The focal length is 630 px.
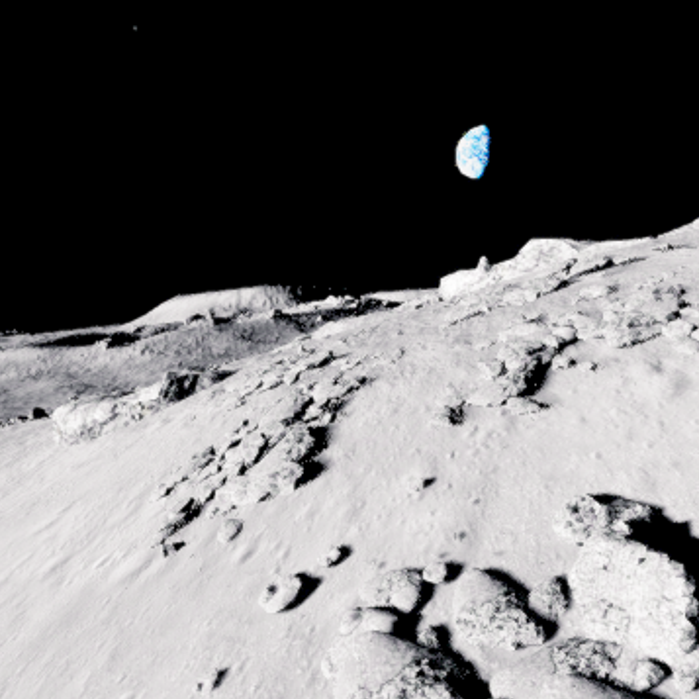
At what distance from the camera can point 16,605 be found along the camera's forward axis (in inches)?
801

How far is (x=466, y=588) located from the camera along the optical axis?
1213 centimetres

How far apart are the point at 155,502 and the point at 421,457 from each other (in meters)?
10.3

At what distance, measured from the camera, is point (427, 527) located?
14.5m

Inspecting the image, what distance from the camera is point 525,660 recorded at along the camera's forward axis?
409 inches

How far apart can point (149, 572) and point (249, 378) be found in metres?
16.1

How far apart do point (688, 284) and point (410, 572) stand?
13598mm

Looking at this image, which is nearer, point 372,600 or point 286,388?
point 372,600

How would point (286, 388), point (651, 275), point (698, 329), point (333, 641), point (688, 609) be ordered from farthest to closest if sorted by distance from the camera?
point (286, 388) → point (651, 275) → point (698, 329) → point (333, 641) → point (688, 609)

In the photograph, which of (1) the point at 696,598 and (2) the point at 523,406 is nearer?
(1) the point at 696,598

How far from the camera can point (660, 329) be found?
57.4 ft

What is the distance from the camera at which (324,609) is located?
1362 centimetres

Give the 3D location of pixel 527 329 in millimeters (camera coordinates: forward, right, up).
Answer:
(20604, 6071, 687)

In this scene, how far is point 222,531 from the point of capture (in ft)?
58.6

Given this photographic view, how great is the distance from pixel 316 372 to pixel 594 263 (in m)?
13.0

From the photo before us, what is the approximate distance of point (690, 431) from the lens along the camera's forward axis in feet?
44.8

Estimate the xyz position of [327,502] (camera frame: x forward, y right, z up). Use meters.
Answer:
(17.06, -0.42, -3.84)

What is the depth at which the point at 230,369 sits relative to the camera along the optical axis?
44231 millimetres

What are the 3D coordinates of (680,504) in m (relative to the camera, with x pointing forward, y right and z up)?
(12.09, 6.52, -2.99)

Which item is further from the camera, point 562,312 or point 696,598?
point 562,312

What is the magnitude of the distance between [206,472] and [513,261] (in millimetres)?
21091

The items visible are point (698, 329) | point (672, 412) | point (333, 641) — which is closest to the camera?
point (333, 641)

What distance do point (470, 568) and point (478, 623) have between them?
1610 mm
